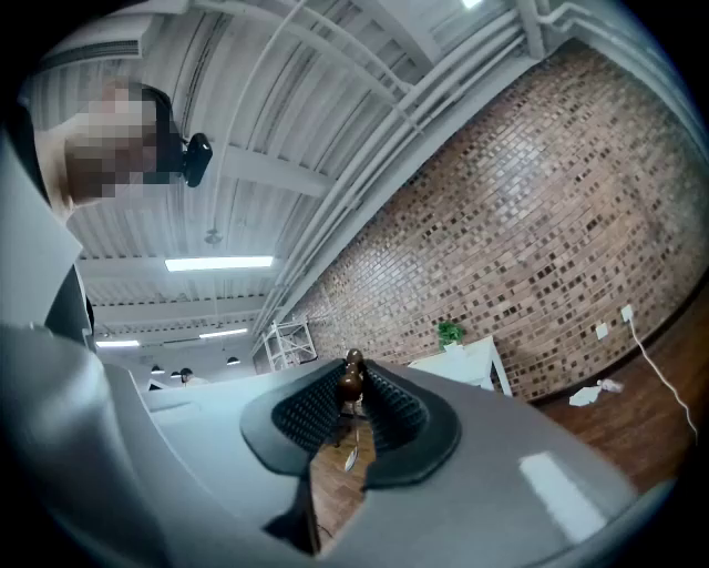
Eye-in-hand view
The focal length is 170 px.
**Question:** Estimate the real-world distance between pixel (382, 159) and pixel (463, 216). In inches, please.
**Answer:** Approximately 35.4 in.

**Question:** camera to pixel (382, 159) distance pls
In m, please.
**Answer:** About 1.365 m from the camera.

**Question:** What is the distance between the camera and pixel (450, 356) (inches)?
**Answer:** 46.2 in or so.

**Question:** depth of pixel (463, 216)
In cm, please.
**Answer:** Somewhere near 120.2 cm.

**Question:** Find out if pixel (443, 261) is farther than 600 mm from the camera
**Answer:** yes

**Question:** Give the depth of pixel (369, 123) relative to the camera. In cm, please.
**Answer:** Around 137.9 cm.

